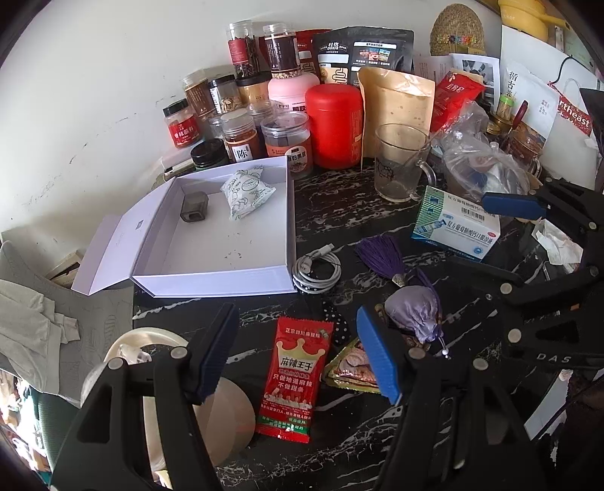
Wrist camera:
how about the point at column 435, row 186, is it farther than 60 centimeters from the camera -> no
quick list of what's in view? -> An open box, jars, pouches, a canister, a glass mug, a coiled cable, snack packets, a small drawstring pouch with a tassel, a bin and robot gripper arms.
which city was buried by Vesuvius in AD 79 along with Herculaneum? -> Pompeii was buried along with Herculaneum.
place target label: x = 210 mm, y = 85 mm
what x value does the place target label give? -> The place target label gives x as 210 mm.
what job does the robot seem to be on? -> Probably packing tabletop items into a box
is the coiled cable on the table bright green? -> No, it's white or light grey
